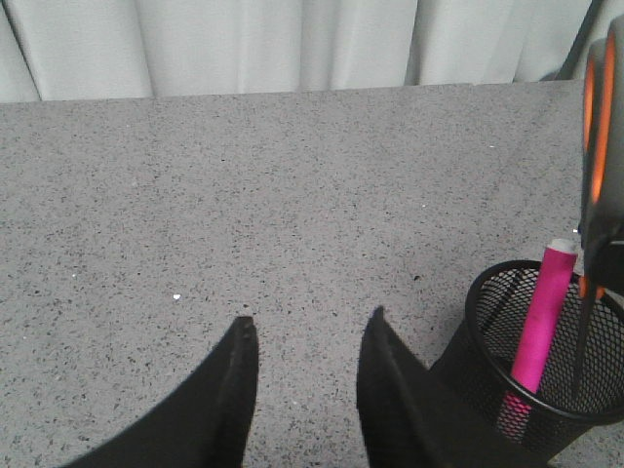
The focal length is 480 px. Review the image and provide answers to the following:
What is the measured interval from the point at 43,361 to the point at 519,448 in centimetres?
30.0

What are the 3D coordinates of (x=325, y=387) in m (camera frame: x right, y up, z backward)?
(0.008, -0.108, -0.301)

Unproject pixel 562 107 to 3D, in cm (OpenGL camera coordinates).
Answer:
(29.8, 12.8, -58.0)

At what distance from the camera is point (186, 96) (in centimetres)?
51.4

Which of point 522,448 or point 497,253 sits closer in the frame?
point 522,448

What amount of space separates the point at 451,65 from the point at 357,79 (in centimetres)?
11.9

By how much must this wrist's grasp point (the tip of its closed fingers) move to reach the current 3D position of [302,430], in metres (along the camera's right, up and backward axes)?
(-0.005, -0.093, -0.166)

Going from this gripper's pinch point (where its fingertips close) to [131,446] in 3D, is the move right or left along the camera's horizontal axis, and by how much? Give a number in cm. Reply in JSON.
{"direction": "left", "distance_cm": 2.3}

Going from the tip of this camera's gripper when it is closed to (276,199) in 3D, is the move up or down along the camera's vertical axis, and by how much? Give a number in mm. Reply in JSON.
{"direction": "up", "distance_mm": 46}

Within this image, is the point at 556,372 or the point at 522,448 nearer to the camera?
the point at 522,448

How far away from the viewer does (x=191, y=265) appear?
0.354 meters

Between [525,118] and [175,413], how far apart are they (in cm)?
56.7

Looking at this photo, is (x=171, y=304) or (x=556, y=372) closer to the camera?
(x=556, y=372)

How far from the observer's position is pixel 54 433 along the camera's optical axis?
0.265 m

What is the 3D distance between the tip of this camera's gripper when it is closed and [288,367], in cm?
20.3

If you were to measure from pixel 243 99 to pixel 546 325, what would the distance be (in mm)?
378

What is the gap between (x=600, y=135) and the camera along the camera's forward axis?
7.41 inches

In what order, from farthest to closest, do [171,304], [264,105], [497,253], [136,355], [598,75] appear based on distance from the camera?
[264,105] > [497,253] > [171,304] > [136,355] > [598,75]

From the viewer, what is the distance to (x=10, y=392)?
277mm

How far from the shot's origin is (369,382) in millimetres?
101

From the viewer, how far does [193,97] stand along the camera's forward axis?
0.502m

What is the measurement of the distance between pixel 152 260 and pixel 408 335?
0.191m

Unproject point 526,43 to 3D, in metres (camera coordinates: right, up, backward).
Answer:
(0.264, 0.212, -0.600)

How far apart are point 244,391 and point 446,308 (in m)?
0.291

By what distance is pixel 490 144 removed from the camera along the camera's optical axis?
510 mm

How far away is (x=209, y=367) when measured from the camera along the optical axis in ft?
0.282

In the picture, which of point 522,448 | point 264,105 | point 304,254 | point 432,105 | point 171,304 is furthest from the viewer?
point 432,105
